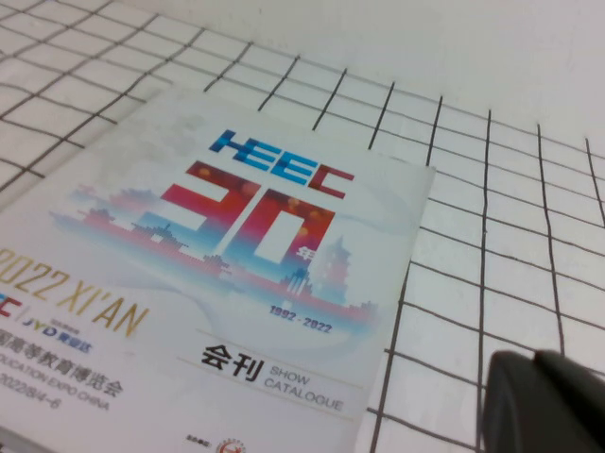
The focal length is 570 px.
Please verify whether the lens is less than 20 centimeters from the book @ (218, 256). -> no
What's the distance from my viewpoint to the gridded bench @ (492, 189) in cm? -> 46.4 centimeters
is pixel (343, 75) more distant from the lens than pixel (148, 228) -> yes
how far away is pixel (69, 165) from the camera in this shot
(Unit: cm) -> 35.3 centimeters
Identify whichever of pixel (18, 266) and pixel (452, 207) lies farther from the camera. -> pixel (452, 207)
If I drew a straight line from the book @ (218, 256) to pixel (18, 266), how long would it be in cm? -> 10.0 centimeters
